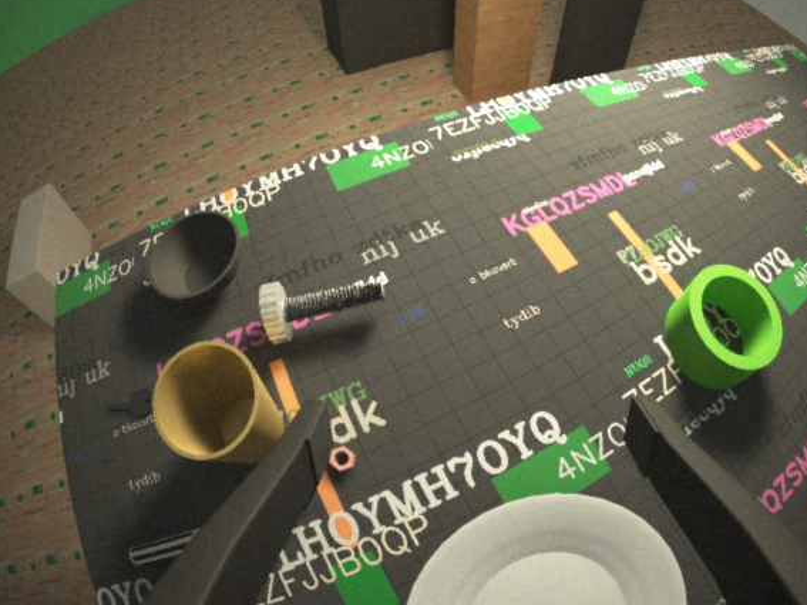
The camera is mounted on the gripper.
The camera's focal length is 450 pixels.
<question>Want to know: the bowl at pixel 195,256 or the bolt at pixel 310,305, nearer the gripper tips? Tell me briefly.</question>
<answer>The bolt.</answer>
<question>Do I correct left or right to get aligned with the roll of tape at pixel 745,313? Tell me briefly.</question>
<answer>Easy: right.</answer>
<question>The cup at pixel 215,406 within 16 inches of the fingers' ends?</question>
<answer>Yes</answer>
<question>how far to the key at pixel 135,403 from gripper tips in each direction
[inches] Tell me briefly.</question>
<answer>11.0 inches left, 3.8 inches down and 5.1 inches forward to get there.</answer>
